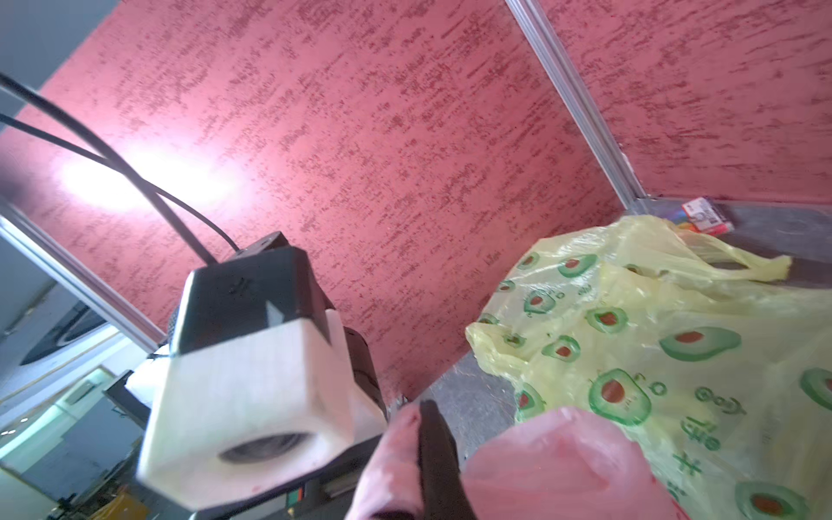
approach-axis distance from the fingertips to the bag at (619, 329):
24.4 centimeters.
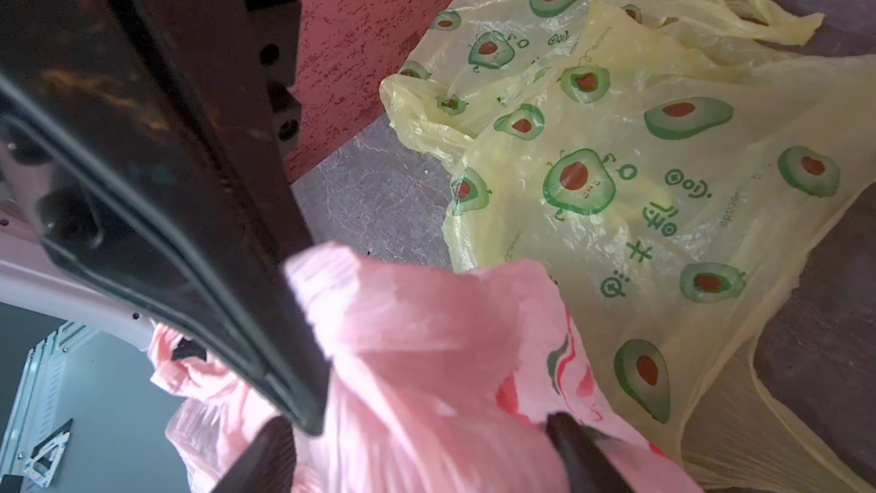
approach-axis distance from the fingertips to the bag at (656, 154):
29.4 centimeters.
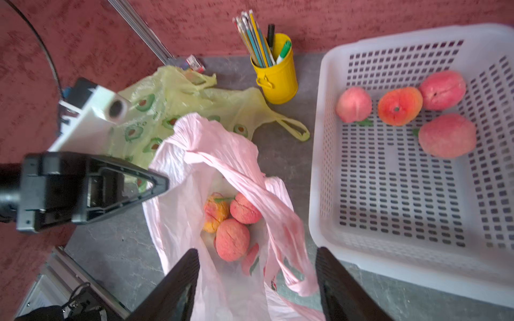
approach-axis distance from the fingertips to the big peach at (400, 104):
25.8 centimeters.
